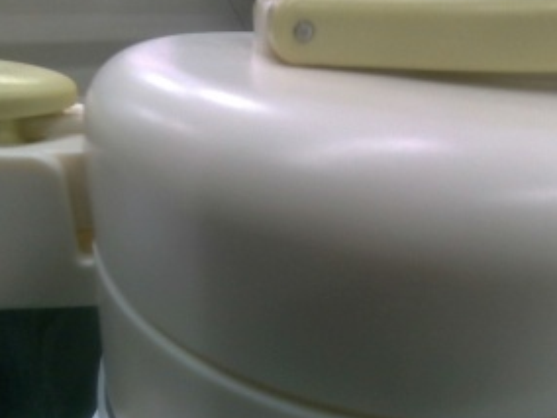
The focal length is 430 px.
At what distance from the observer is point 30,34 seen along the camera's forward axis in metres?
1.167

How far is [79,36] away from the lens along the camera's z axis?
123.1cm

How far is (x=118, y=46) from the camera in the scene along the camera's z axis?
1298mm

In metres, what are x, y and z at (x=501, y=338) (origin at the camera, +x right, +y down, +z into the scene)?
(0.025, 0.015, 0.047)

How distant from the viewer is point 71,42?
1229 mm

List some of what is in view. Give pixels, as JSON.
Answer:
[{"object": "cream lid", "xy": [383, 234]}, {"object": "yellow lever", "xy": [471, 28]}]

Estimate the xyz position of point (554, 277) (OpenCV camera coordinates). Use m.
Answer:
(0.030, 0.007, 0.045)

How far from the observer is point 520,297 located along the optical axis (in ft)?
0.150

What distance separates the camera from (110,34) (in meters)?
1.270

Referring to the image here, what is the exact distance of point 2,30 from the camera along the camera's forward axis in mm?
1128

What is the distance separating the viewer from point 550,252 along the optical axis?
45 millimetres
